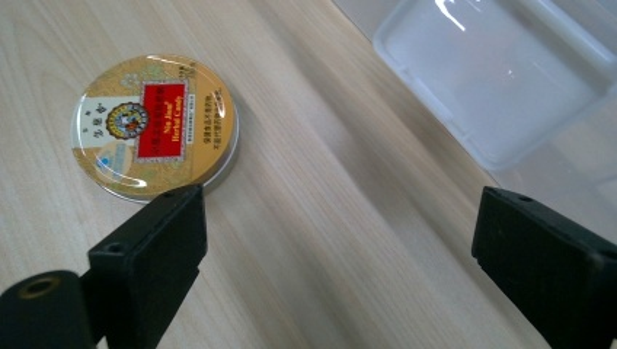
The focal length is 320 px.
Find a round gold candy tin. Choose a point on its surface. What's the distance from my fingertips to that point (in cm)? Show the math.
Where the fingertips would meet: at (333, 192), depth ≈ 11.2 cm
Round gold candy tin: at (154, 127), depth ≈ 13.7 cm
Forward = object depth - fingertip depth = 13.7 - 11.2 = 2.5 cm
Right of the fingertips ≈ -7.5 cm
Down from the fingertips ≈ -2.7 cm
Straight-line distance = sqrt(forward^2 + right^2 + down^2) = sqrt(2.5^2 + (-7.5)^2 + (-2.7)^2) = 8.4 cm
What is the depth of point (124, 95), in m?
0.141
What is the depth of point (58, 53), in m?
0.174
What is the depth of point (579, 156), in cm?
17.3
